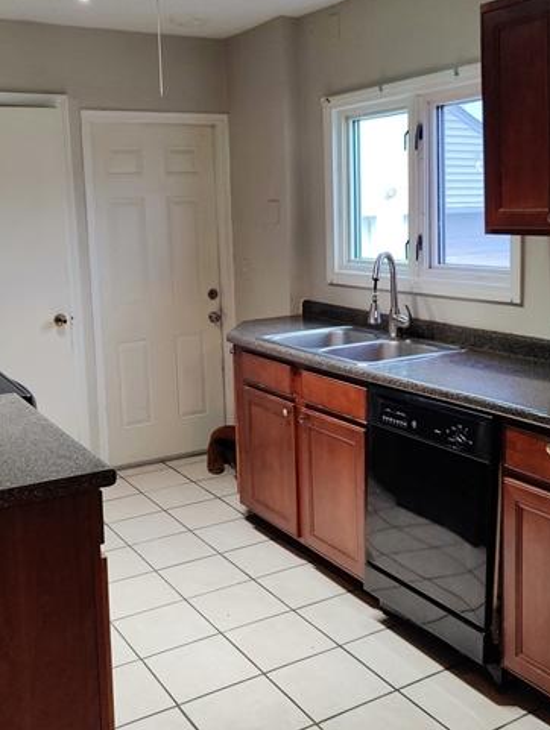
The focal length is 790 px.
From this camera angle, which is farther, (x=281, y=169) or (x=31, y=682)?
(x=281, y=169)

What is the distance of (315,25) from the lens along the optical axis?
3862 mm

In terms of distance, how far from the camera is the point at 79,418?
4.43 metres

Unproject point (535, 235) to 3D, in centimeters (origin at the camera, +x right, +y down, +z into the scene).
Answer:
(85, -42, 253)

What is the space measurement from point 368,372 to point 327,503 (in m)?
0.66

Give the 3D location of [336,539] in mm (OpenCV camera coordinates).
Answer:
(241, 679, 3144)

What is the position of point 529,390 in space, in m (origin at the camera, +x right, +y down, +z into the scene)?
(0.78, 0.08, 2.41)

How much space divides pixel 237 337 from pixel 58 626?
2.02 meters

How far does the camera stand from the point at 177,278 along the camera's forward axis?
4647mm

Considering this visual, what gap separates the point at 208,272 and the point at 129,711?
2788 mm

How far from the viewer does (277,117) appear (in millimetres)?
4113

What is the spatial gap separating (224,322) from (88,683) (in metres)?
3.16

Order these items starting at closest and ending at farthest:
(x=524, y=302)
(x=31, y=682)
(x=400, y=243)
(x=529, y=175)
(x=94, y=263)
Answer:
(x=31, y=682) < (x=529, y=175) < (x=524, y=302) < (x=400, y=243) < (x=94, y=263)

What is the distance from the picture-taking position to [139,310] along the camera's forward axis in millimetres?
4546

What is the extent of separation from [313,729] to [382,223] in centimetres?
223

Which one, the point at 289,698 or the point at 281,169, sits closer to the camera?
the point at 289,698

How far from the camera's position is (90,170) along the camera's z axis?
4.24 meters

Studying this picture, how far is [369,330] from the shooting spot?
365 cm

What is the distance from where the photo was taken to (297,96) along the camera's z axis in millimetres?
4043

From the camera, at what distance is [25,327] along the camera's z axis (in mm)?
4194

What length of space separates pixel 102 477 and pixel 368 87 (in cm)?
251

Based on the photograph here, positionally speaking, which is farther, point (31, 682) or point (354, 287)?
point (354, 287)

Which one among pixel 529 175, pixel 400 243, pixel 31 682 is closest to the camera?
pixel 31 682
